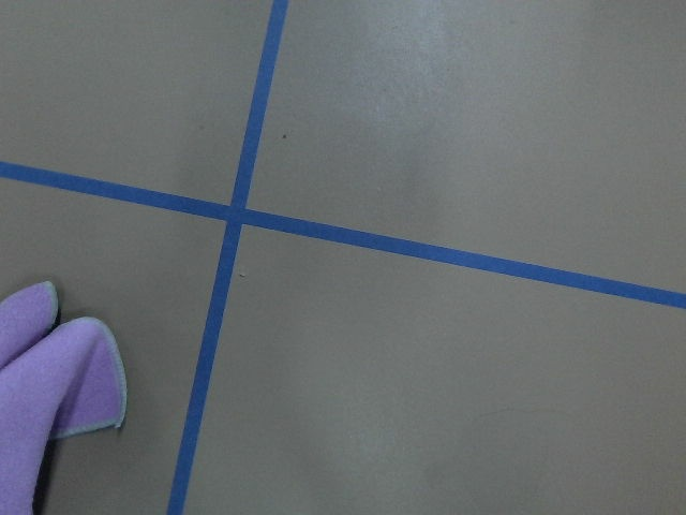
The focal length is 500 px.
The estimated depth of point <138, 184> from the camera is 322 millimetres.
The distance from the camera to point <374, 378> is 326 millimetres.
Looking through the camera, point <26, 303> is about 291 millimetres away.
As far as I can tell, point <173, 465> is 319 millimetres from the camera.
Going straight from point <26, 303> to point <173, 465> covers 135 millimetres.
From the lens, point <194, 454> is about 320 millimetres away.
Point <658, 460> appears at a camera distance of 333 millimetres.
From the lens, point <72, 459> is about 317 millimetres away.
